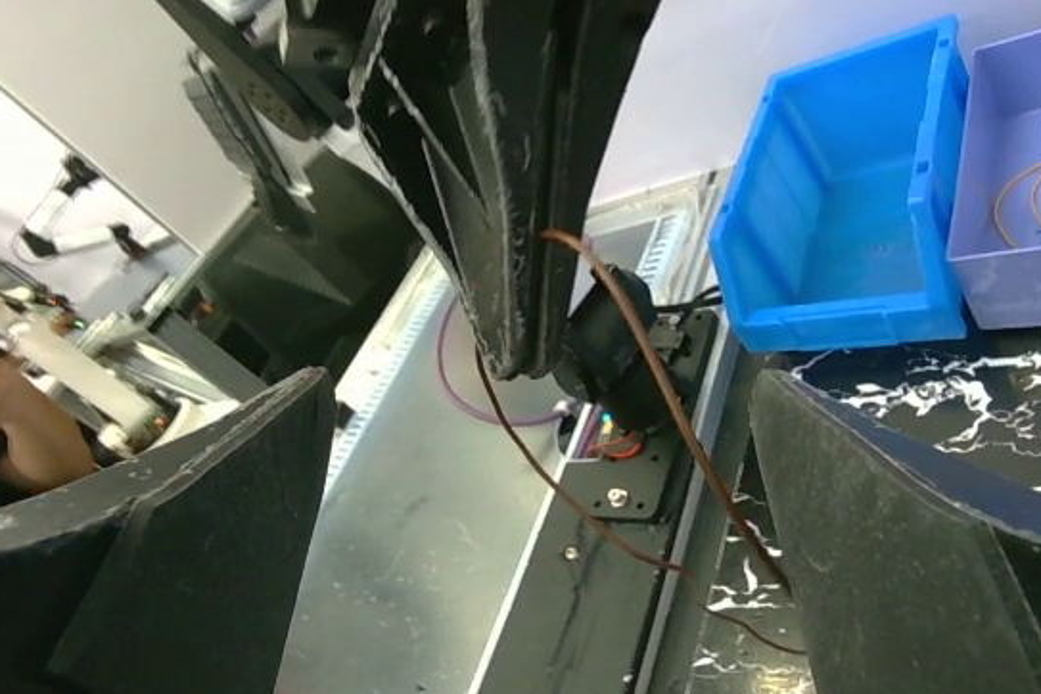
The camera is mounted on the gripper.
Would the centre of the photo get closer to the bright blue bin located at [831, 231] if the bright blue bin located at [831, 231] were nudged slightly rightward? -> no
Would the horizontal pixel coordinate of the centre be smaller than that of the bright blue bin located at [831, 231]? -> yes
